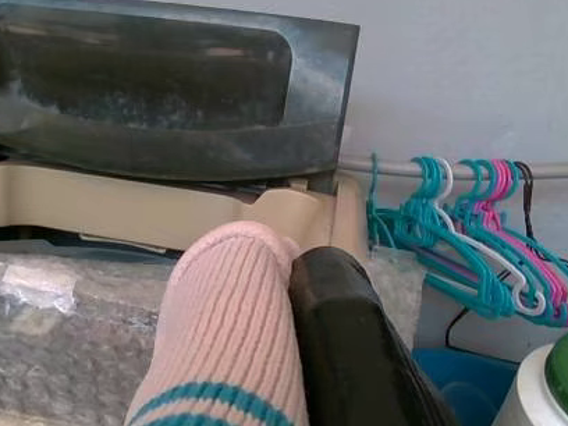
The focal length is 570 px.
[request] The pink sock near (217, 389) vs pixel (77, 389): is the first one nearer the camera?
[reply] yes
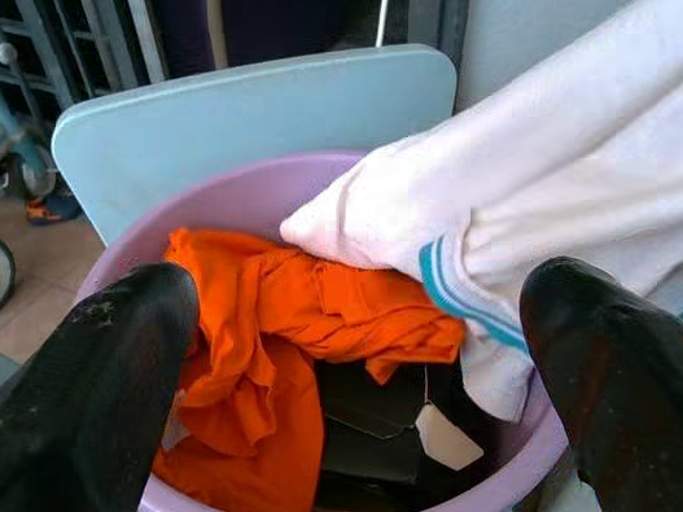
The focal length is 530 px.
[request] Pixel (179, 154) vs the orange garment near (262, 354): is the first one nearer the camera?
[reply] no
